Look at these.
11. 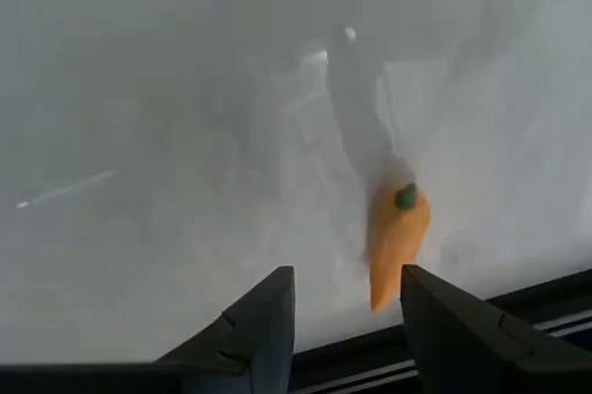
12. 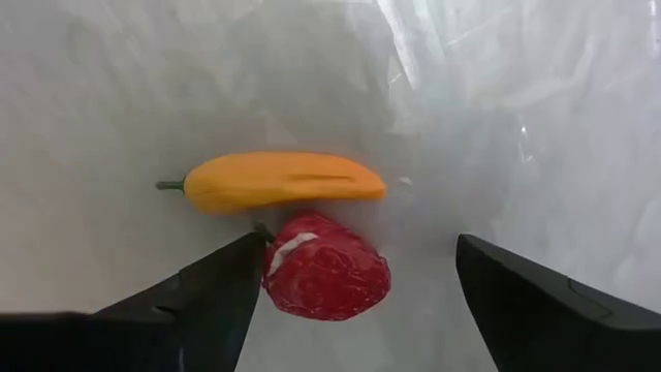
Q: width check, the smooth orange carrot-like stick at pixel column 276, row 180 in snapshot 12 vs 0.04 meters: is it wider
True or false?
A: False.
